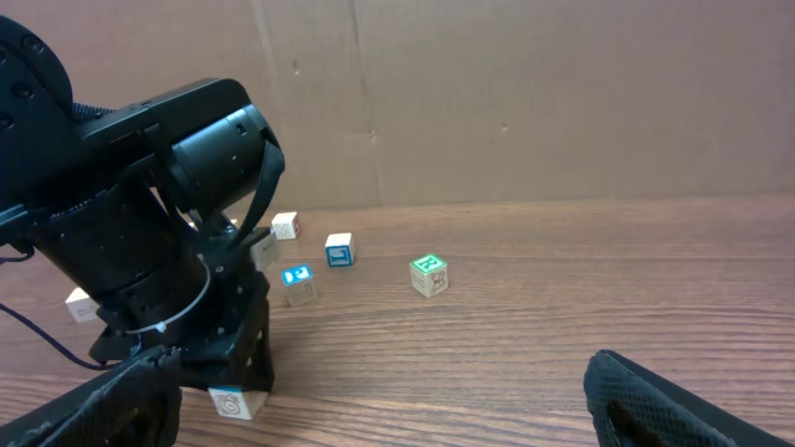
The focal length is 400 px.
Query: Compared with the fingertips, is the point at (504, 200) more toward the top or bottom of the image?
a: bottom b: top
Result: b
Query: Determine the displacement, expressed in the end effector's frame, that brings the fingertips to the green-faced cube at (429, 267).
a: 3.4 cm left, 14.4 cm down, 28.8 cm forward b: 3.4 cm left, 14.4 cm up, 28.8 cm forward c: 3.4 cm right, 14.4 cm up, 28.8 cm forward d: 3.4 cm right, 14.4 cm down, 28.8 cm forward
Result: d
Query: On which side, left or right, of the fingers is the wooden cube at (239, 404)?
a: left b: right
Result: a
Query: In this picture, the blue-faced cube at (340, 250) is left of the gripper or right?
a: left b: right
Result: a
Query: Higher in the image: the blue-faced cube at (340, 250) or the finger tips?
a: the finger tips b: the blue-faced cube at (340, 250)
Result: b
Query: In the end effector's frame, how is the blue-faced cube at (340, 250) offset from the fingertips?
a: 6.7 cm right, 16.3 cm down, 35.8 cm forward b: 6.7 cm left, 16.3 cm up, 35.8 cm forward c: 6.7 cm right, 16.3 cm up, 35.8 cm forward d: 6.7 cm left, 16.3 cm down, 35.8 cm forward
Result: d
